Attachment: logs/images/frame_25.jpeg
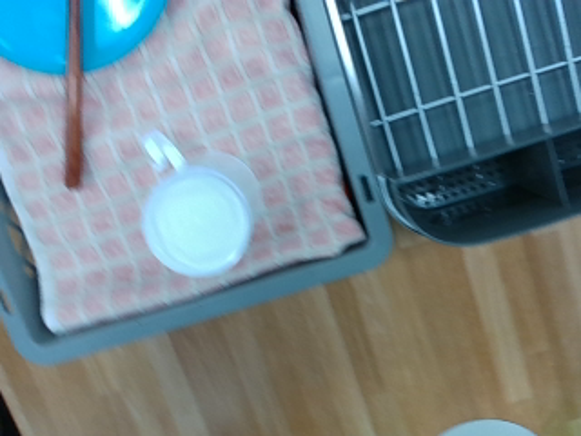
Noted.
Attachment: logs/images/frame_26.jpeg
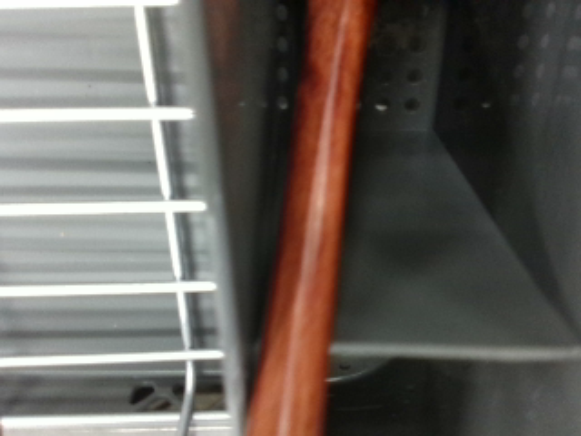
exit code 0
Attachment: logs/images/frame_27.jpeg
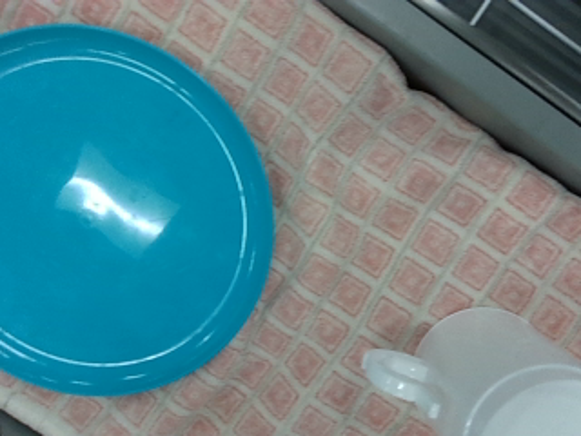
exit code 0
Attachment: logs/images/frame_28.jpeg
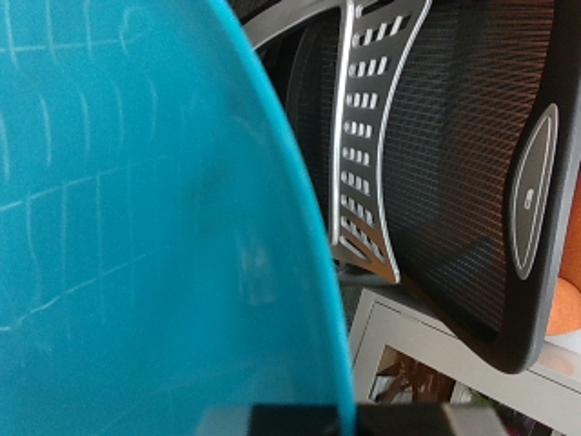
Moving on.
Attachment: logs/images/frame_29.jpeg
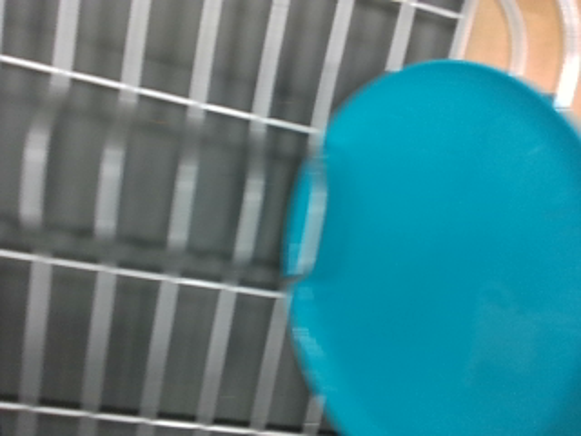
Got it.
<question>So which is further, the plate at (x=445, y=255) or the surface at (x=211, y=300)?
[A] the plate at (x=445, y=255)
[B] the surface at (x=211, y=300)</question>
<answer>B</answer>
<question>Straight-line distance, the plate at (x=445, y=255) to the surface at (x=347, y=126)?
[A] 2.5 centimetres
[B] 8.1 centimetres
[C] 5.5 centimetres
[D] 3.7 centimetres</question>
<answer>B</answer>
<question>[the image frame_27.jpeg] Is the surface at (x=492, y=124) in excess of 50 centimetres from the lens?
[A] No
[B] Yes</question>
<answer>A</answer>
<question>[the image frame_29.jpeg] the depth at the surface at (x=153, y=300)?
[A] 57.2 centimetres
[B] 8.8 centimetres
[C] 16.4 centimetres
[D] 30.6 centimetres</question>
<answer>D</answer>
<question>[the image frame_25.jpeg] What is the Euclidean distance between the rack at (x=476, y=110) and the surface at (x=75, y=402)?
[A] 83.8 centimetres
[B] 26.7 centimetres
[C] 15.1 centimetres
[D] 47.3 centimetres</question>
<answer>D</answer>
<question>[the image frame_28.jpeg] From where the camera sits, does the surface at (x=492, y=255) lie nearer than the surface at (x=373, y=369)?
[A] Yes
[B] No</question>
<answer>A</answer>
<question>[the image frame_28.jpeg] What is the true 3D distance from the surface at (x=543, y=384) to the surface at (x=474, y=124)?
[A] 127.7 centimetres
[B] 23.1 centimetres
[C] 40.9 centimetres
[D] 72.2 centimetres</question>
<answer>A</answer>
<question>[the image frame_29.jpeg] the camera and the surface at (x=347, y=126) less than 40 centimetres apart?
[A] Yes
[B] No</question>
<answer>A</answer>
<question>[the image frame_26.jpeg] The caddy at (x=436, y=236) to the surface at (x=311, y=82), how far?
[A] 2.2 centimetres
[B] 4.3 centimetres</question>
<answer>B</answer>
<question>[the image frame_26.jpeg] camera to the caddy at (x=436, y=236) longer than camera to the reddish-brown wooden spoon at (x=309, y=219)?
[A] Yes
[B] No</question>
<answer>A</answer>
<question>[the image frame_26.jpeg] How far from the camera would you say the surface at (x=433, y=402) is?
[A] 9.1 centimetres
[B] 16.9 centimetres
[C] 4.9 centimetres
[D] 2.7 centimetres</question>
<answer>B</answer>
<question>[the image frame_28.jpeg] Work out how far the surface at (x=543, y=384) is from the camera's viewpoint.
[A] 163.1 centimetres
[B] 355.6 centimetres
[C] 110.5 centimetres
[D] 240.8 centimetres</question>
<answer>A</answer>
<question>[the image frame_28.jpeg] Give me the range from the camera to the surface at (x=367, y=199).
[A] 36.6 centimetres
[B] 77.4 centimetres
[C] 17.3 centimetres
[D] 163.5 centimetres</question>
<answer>B</answer>
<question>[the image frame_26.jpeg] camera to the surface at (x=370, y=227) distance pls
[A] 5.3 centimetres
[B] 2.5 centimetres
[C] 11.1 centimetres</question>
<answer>C</answer>
